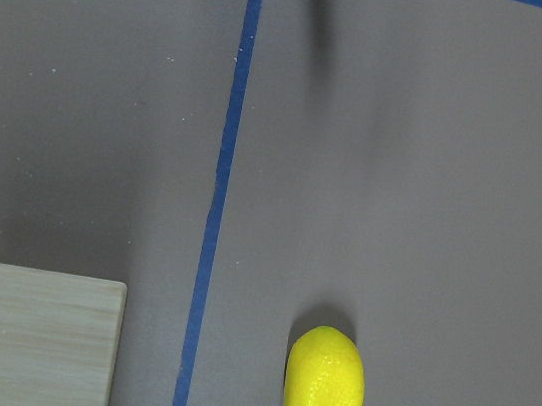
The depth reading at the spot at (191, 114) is 32.9 centimetres.
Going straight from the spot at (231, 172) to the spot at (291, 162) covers 4.4 centimetres.
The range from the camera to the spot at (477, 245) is 35.0 centimetres.
